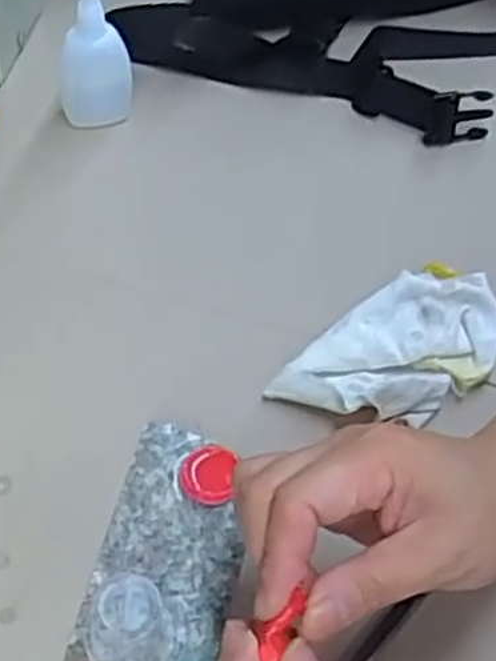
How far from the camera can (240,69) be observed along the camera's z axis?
595 mm

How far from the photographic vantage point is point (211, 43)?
586 millimetres

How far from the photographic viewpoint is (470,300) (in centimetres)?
47.4

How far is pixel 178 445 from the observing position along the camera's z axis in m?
0.41

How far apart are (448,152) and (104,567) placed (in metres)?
0.35

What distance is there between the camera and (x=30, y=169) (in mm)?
540

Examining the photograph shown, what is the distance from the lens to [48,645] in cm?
37.2

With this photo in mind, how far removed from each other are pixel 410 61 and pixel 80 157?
23.7 cm

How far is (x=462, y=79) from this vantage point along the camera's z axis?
0.63 metres

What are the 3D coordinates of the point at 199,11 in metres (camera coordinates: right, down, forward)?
(-0.034, -0.209, 0.582)

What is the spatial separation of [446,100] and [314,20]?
12.8cm

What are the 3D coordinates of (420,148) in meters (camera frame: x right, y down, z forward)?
(0.108, -0.115, 0.578)

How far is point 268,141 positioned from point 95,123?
0.376ft

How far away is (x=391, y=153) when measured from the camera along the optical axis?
1.903 ft

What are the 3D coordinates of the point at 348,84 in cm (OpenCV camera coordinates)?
(6.4, -16.2, 59.6)

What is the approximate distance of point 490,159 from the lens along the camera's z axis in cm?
58.9
